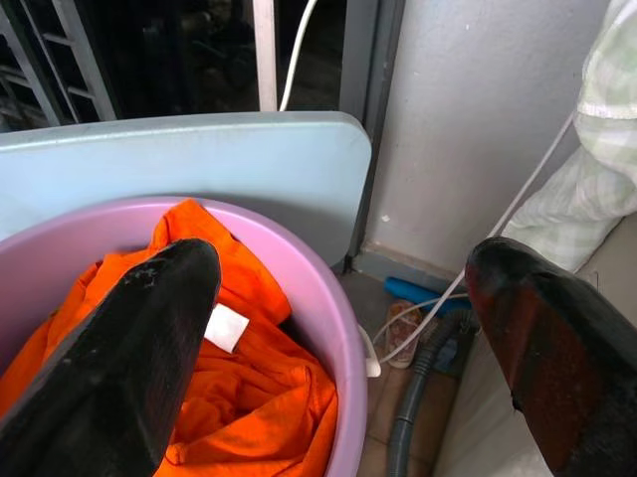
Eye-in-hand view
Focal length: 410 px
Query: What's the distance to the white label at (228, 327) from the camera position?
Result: 32.2 centimetres.
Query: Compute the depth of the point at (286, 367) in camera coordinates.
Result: 30.6 centimetres.
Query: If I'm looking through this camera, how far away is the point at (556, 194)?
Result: 34.1 centimetres.
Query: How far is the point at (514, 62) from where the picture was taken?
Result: 62.8 centimetres.
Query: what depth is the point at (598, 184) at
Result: 29.4 centimetres.
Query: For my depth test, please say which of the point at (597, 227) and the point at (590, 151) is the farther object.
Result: The point at (597, 227).
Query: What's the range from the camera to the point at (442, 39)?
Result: 65.0 centimetres.
